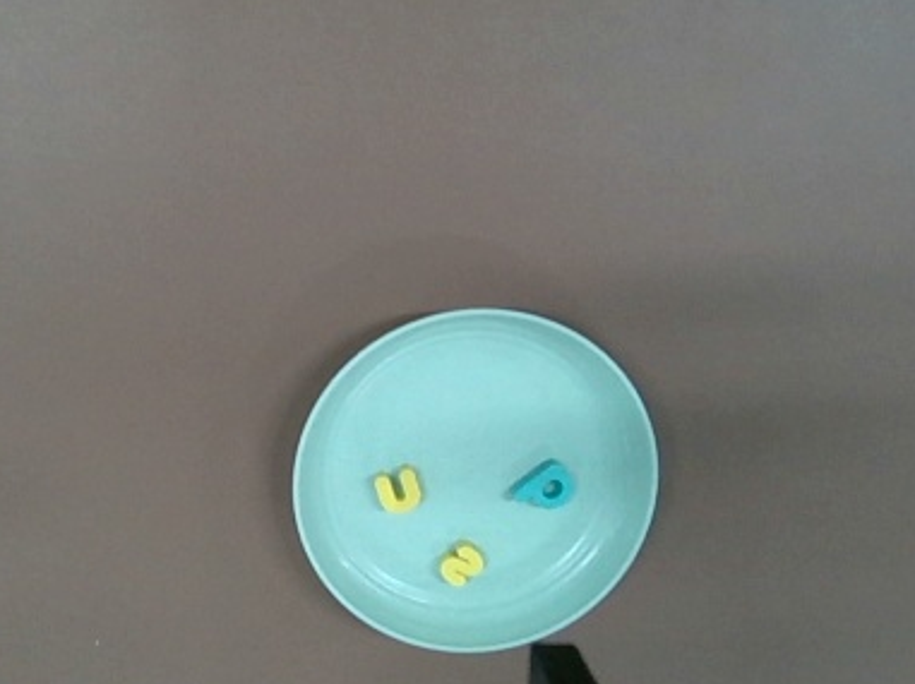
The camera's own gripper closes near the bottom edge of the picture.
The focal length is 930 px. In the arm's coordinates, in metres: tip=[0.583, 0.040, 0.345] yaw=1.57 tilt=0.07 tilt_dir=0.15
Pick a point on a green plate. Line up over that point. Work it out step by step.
Green plate: pixel (476, 394)
Going straight down, the gripper lands at: (292, 319)
Error right in the image ≈ 0.101 m
Error up in the image ≈ -0.043 m
Image right, in the arm's axes = (cos(yaw), sin(yaw)) = (cos(1.57), sin(1.57)) = (0.001, 1.000)
Image up, in the arm's axes = (-sin(yaw), cos(yaw)) = (-1.000, 0.001)
Move = error right × image right + error up × image up = 0.101 × (0.001, 1.000) + (-0.043) × (-1.000, 0.001) = (0.043, 0.101) m
Goal = tip + move = (0.583, 0.040) + (0.043, 0.101) = (0.626, 0.141) m
Length of the move = √(0.043² + 0.101²) = 0.110 m
Lined up to begin with (within 0.02 m)? 0.110 ≥ 0.02, so no
